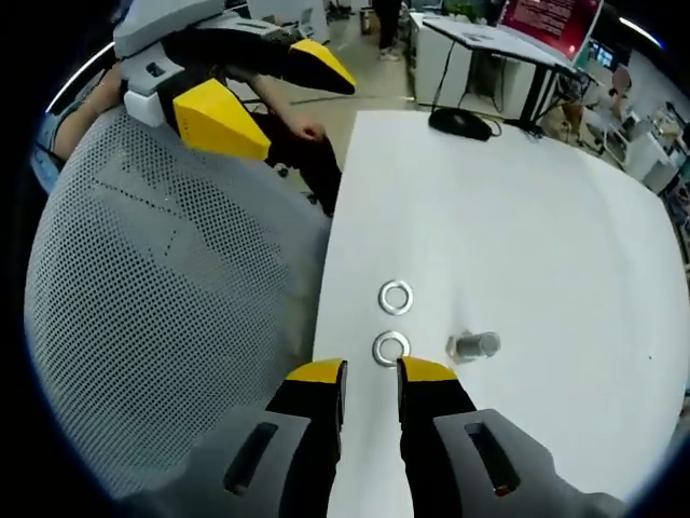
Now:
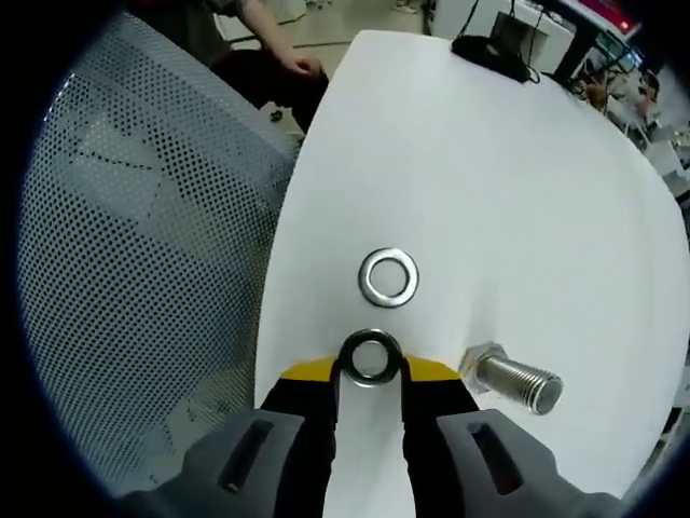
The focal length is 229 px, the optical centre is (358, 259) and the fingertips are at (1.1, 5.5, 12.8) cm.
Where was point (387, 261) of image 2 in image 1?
[395, 287]
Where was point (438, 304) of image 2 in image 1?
[428, 311]
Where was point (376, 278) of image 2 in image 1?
[389, 298]
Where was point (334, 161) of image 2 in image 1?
[355, 228]
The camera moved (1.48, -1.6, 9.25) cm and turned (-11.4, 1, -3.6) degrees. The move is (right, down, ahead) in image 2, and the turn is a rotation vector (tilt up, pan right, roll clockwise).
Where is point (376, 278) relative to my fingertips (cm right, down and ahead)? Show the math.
Match in image 1: (389, 298)
Lens distortion: small
With the camera's turn undone = (389, 298) rotated by (11.4, -1, 3.6) degrees = (383, 254)
Parallax in y = 254 − 278 = -24 px
Pixels from centre = 254 − 259 = -5 px
Depth = (focal length × move down − pixels from centre × move ahead) ÷ parallax = (229 × (-1.6) − (-5) × 9.25) ÷ (-24) = (-366.4 − (-46.25)) ÷ (-24) = -320.15 ÷ (-24) = 13.3 cm
Right of the camera = (x − centre x) × depth ÷ focal length = (376 − 358) × 13.3 ÷ 229 = 1.0 cm
Down from the camera = (y − centre y) × depth ÷ focal length = (278 − 259) × 13.3 ÷ 229 = 1.1 cm
From the fingertips = (right, down, depth) − fingertips = (1.0, 1.1, 13.3) − (1.1, 5.5, 12.8) = (-0.1, -4.4, 0.5) cm
Between the fingers? no
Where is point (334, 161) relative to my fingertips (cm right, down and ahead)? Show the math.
Match in image 1: (355, 228)
Lens distortion: too large to triangulate
Estimated depth ≈ 16.3 cm
Right of the camera ≈ -1.8 cm
Down from the camera ≈ -7.5 cm
From the fingertips = (right, down, depth) − fingertips = (-1.8, -7.5, 16.3) − (1.1, 5.5, 12.8) = (-2.9, -13.0, 3.5) cm
Between the fingers? no
